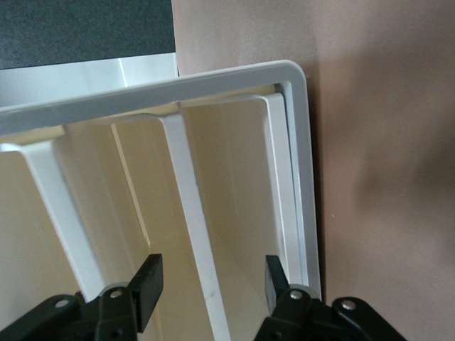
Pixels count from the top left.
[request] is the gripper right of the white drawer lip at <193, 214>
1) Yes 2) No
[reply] 1
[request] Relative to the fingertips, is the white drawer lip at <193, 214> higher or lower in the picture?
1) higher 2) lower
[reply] 1
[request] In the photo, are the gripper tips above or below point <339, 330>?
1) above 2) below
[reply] 1
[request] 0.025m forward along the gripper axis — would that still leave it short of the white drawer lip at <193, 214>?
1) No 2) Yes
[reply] 1
